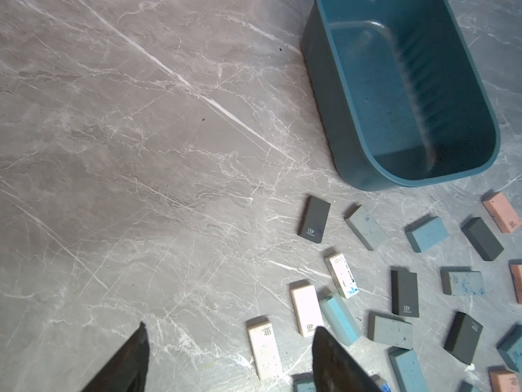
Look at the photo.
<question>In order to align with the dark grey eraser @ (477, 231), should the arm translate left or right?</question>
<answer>right</answer>
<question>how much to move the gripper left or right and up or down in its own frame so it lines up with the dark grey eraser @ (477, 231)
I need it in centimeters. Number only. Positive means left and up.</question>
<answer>[-29.7, -6.7]</answer>
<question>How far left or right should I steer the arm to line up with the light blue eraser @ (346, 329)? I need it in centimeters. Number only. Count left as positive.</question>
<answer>-11.5</answer>
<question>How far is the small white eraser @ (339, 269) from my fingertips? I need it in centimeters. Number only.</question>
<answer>19.3</answer>
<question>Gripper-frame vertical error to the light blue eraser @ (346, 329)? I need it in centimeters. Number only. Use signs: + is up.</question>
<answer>-12.3</answer>
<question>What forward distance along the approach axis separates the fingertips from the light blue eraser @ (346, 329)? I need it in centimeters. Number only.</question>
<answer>9.8</answer>
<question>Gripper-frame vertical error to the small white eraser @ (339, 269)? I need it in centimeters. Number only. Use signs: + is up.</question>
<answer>-8.1</answer>
